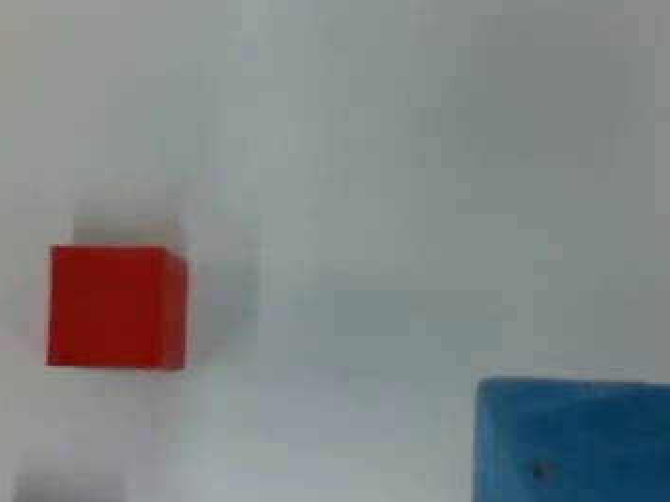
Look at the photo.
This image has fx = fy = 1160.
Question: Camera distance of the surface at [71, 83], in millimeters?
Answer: approximately 333 millimeters

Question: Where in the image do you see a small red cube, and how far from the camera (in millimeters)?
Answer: [119, 306], 291 millimeters

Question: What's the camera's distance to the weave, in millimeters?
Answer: I can't spot any weave.

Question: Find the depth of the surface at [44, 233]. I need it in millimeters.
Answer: approximately 326 millimeters

